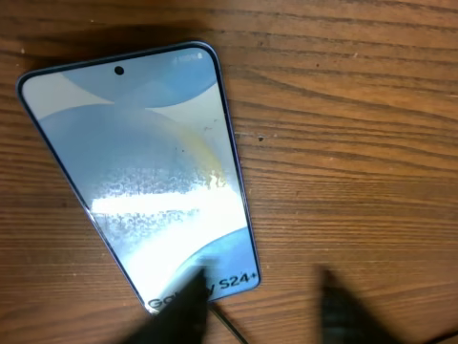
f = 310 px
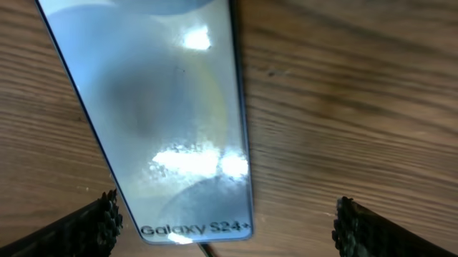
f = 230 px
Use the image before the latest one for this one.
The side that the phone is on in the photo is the left.
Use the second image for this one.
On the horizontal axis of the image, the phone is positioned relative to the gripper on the left.
